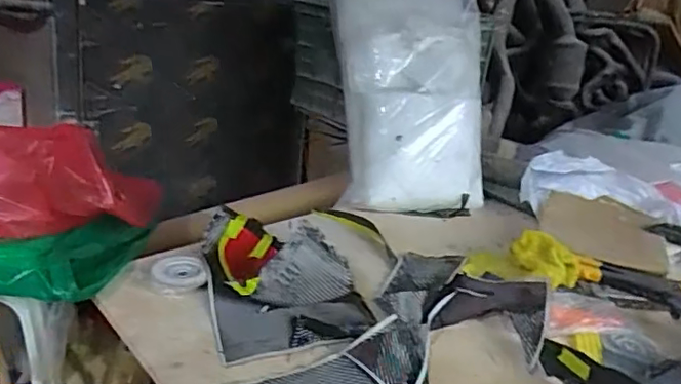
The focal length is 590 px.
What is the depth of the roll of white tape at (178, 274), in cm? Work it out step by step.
Opposite edges: (151, 277), (206, 270)
Actual size ≈ 9.0 cm
Size in the image = √((206 - 151)² + (277 - 270)²) = 55 px
Depth = focal length · actual size / size in the image = 590 · 9.0 / 55 = 96.5 cm
